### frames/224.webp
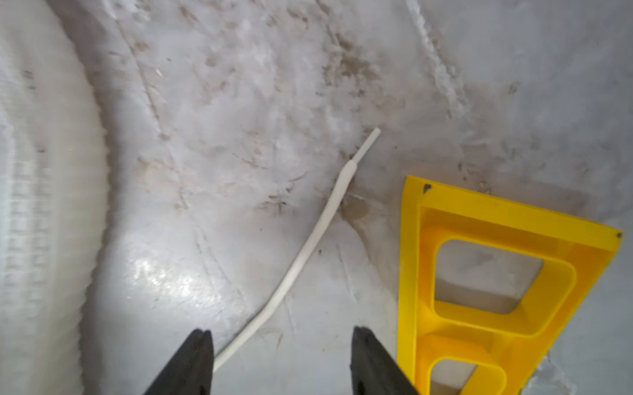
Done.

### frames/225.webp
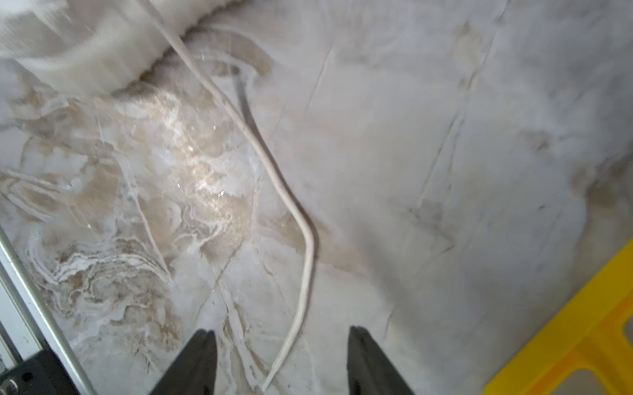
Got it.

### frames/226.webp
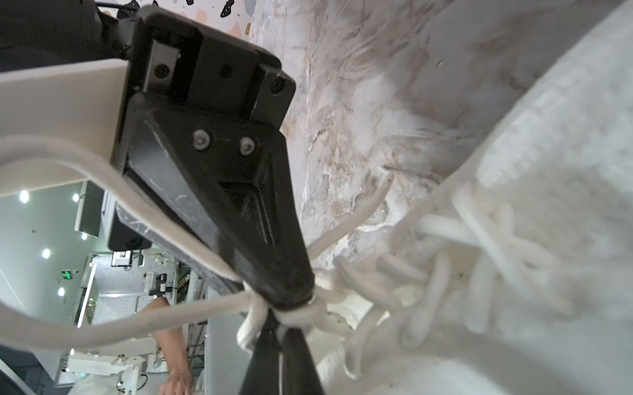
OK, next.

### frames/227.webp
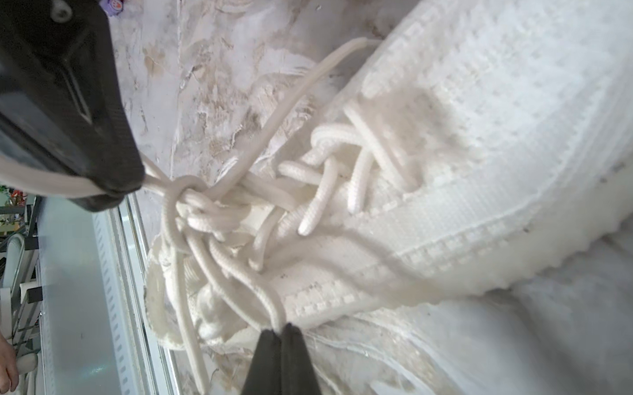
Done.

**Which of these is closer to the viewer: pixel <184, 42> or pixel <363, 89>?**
pixel <363, 89>

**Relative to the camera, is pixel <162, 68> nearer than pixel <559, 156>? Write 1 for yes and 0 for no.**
0

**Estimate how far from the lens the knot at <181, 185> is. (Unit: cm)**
around 9.6 cm

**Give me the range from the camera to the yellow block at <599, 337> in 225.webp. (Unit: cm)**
around 16.0 cm

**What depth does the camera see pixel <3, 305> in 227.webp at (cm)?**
around 73.3 cm

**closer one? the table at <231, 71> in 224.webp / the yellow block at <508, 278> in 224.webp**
the table

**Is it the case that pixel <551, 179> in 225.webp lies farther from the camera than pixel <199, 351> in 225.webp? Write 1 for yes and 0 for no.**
1

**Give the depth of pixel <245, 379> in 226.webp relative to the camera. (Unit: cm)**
around 7.3 cm

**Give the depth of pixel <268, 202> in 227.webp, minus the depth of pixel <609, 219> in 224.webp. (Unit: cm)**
-6.4 cm

